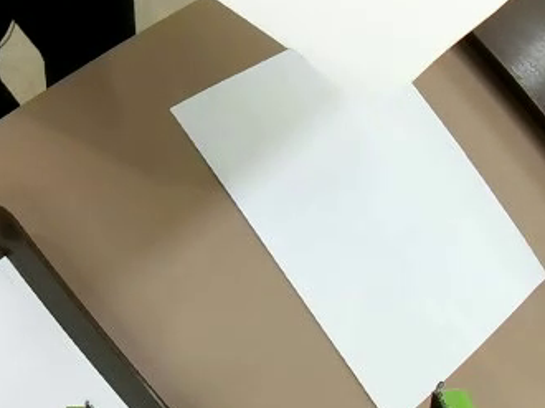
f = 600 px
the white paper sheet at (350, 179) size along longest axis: 29.6 cm
